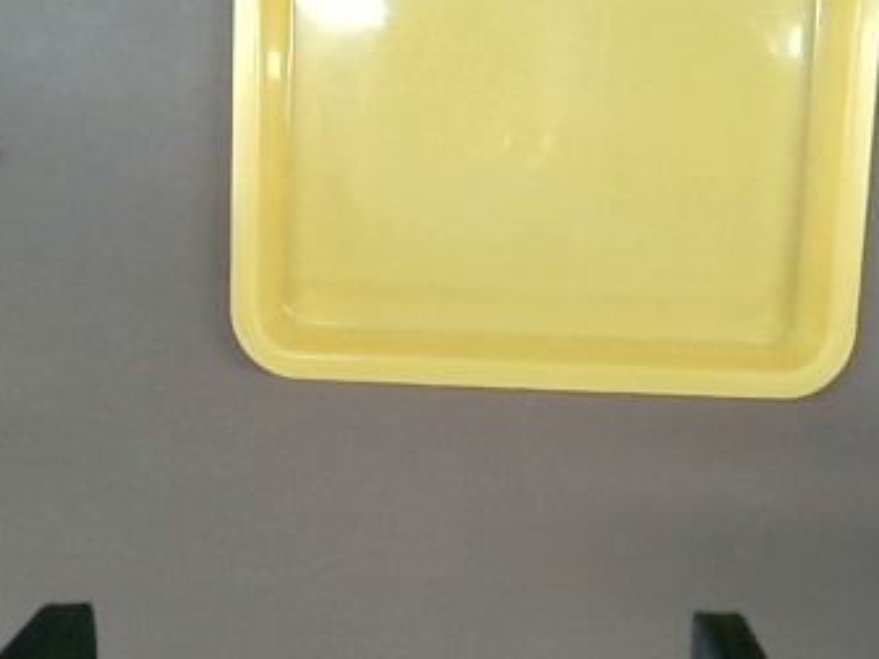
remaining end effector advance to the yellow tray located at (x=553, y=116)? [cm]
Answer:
40.6
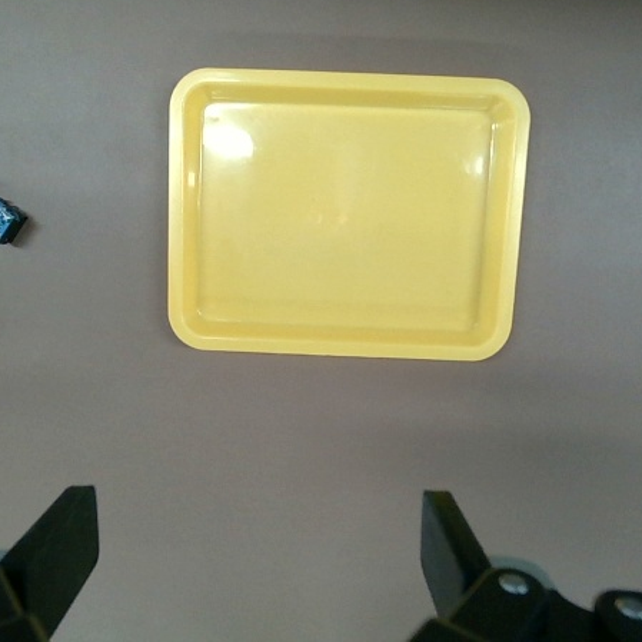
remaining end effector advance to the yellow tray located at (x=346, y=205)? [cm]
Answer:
40.2
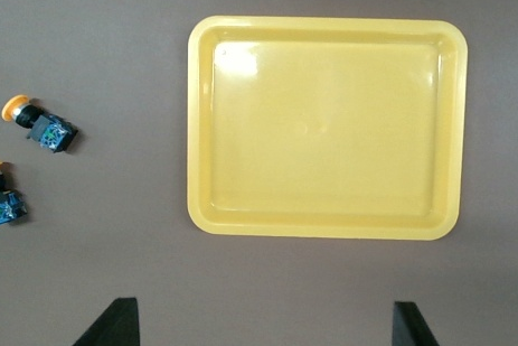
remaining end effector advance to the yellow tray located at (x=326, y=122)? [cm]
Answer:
39.7
